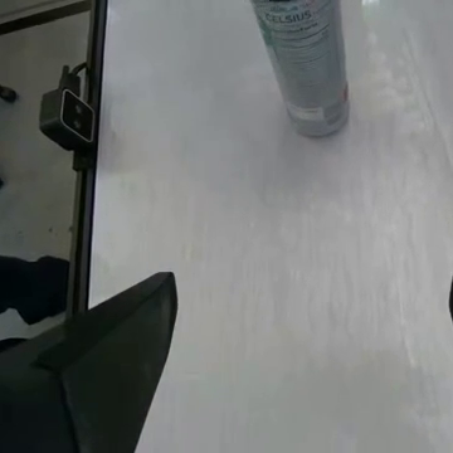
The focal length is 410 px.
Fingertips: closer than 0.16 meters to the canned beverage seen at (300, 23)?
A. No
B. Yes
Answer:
A
